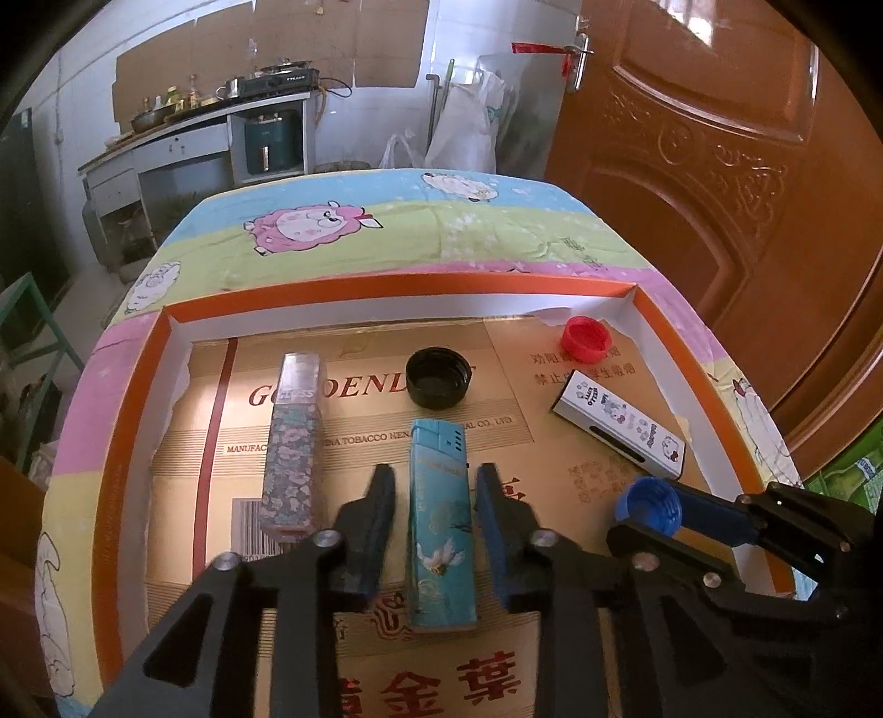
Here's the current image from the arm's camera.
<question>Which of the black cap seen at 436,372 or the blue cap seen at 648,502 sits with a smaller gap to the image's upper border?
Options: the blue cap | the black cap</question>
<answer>the black cap</answer>
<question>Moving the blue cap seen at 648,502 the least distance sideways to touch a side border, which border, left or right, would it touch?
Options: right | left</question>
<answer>right</answer>
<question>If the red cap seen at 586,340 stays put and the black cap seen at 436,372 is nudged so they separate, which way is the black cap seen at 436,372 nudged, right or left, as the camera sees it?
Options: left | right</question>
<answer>left</answer>
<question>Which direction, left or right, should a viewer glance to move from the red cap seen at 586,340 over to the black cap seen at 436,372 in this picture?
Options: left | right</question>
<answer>left</answer>
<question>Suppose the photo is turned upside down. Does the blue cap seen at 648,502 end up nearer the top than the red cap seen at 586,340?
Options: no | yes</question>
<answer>yes</answer>
